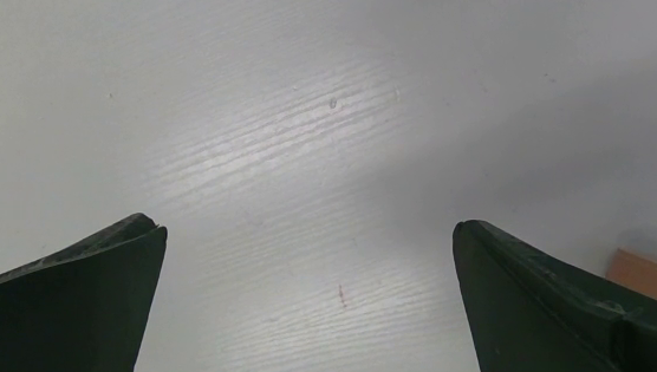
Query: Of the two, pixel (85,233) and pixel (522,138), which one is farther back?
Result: Probably pixel (85,233).
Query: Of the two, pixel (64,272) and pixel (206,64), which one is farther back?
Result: Probably pixel (206,64).
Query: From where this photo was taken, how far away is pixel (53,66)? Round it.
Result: Close to 0.33 m.
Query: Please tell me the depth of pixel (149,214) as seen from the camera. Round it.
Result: Approximately 0.33 m.
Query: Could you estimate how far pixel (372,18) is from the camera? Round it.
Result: Close to 0.28 m.
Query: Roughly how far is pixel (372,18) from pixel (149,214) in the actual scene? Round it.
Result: I'd say 0.18 m.
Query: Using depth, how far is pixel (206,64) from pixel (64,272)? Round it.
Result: Best guess: 0.23 m.
